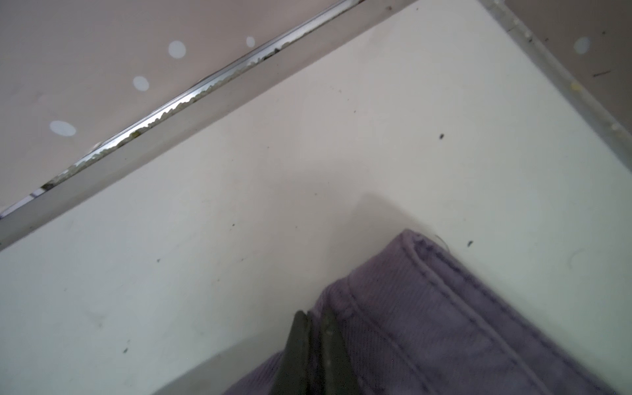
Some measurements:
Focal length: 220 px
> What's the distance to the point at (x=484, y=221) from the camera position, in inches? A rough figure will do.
Maybe 4 in.
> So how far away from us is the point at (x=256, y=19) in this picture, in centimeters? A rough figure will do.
I'd estimate 14 cm.
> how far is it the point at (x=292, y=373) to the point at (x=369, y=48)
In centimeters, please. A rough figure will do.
Just about 14 cm.
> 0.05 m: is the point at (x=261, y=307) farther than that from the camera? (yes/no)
Yes
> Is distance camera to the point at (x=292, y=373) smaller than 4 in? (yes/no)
Yes
